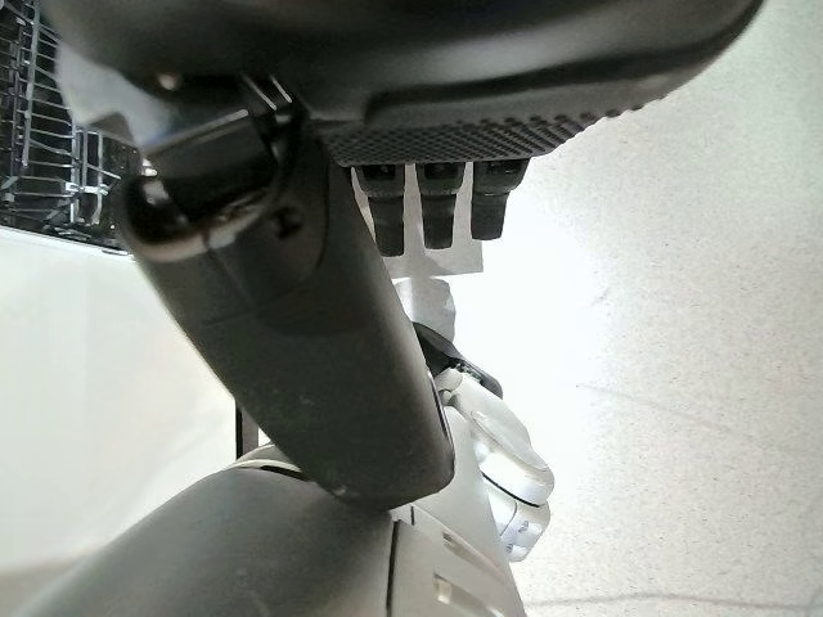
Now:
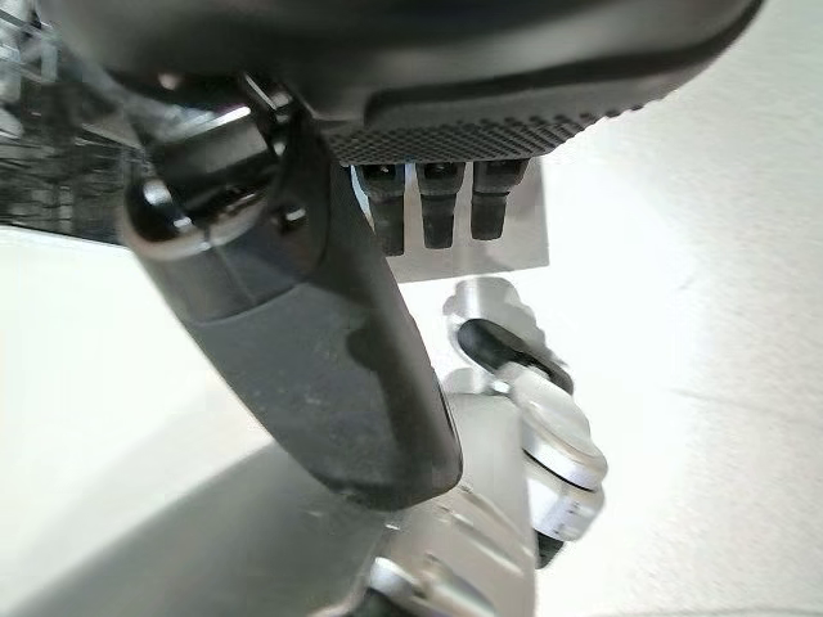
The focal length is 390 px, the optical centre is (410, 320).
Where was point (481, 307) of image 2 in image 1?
[415, 311]
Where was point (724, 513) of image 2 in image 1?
[635, 512]
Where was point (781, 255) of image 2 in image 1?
[685, 271]
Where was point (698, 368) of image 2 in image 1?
[614, 374]
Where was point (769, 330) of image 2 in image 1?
[674, 340]
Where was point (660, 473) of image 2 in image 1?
[579, 476]
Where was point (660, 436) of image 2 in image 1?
[579, 439]
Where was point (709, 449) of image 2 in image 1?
[622, 451]
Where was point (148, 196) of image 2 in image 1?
on the gripper
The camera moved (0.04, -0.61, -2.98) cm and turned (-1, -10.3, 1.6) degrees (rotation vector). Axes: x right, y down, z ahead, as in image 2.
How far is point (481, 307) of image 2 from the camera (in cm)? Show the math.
In image 1: (415, 311)
Lens distortion: small
Corrected for the turn = (415, 311) rotated by (1, 10.3, -1.6) degrees = (486, 303)
Disparity in x = 486 - 481 = 5 px, too small to triangulate
Estimated depth: about 60.6 cm
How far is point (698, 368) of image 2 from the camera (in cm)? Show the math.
In image 1: (614, 374)
Lens distortion: small
Corrected for the turn = (614, 374) rotated by (1, 10.3, -1.6) degrees = (715, 366)
Disparity in x = 715 - 698 = 17 px
Pixels from centre = 715 - 410 = 305 px
Depth = (focal length * move right - pixels from centre * move ahead) / disparity = (390 * 0.04 - 305 * (-2.98)) / 17 = (15.6 - (-908.9)) / 17 = 924.5 / 17 = 54.4 cm
